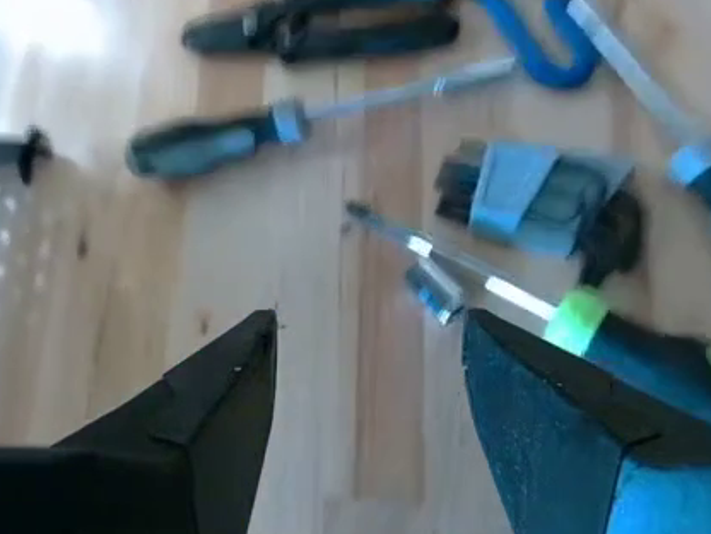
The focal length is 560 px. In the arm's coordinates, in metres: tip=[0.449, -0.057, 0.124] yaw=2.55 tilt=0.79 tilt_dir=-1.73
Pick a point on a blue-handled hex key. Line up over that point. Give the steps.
Blue-handled hex key: pixel (537, 4)
Going straight down, the gripper lands at: (478, 389)
Offset right in the image ≈ 0.045 m
Offset up in the image ≈ 0.169 m
Image right, in the arm's axes = (cos(yaw), sin(yaw)) = (cos(2.55), sin(2.55)) = (-0.830, 0.558)
Image up, in the arm's axes = (-sin(yaw), cos(yaw)) = (-0.558, -0.830)
Move = offset right * image right + offset up * image up = 0.045 * (-0.830, 0.558) + 0.169 * (-0.558, -0.830) = (-0.132, -0.115) m
Target = tip + move = (0.449, -0.057) + (-0.132, -0.115) = (0.317, -0.172) m
Length of the move = sqrt((-0.132)^2 + (-0.115)^2) = 0.175 m
Lined up before moving (within 0.02 m)? 0.175 >= 0.02, so no
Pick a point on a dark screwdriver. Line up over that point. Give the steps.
Dark screwdriver: pixel (272, 124)
Going straight down, the gripper lands at: (478, 389)
Offset right in the image ≈ -0.083 m
Offset up in the image ≈ 0.126 m
Image right, in the arm's axes = (cos(yaw), sin(yaw)) = (cos(2.55), sin(2.55)) = (-0.830, 0.558)
Image up, in the arm's axes = (-sin(yaw), cos(yaw)) = (-0.558, -0.830)
Move = offset right * image right + offset up * image up = -0.083 * (-0.830, 0.558) + 0.126 * (-0.558, -0.830) = (-0.001, -0.151) m
Target = tip + move = (0.449, -0.057) + (-0.001, -0.151) = (0.448, -0.208) m
Length of the move = sqrt((-0.001)^2 + (-0.151)^2) = 0.151 m
Lined up before moving (within 0.02 m)? 0.151 >= 0.02, so no
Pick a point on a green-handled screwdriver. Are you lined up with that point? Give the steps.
Green-handled screwdriver: pixel (665, 353)
Going straight down, the gripper lands at: (478, 389)
Offset right in the image ≈ 0.064 m
Offset up in the image ≈ 0.007 m
Image right, in the arm's axes = (cos(yaw), sin(yaw)) = (cos(2.55), sin(2.55)) = (-0.830, 0.558)
Image up, in the arm's axes = (-sin(yaw), cos(yaw)) = (-0.558, -0.830)
Move = offset right * image right + offset up * image up = 0.064 * (-0.830, 0.558) + 0.007 * (-0.558, -0.830) = (-0.057, 0.030) m
Target = tip + move = (0.449, -0.057) + (-0.057, 0.030) = (0.392, -0.027) m
Length of the move = sqrt((-0.057)^2 + 0.030^2) = 0.064 m
Lined up (within 0.02 m)? 0.064 >= 0.02, so no
